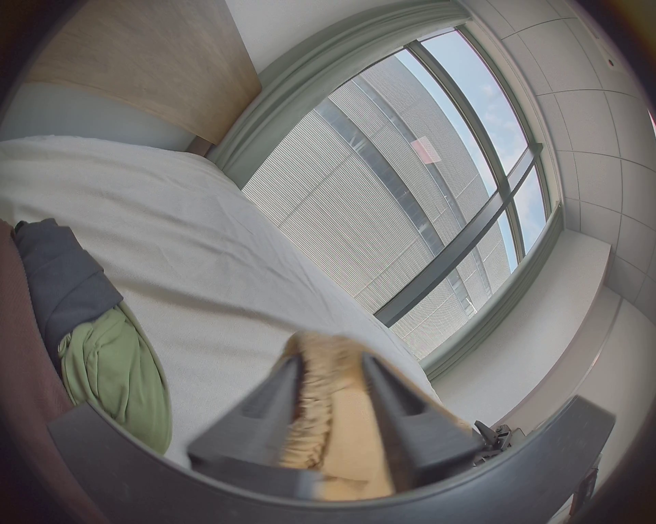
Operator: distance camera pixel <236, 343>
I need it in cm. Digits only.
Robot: 23.7
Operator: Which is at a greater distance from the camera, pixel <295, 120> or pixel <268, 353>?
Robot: pixel <295, 120>
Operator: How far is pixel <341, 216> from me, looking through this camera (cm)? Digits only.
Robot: 107.6
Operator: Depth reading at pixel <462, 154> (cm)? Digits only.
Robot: 101.8
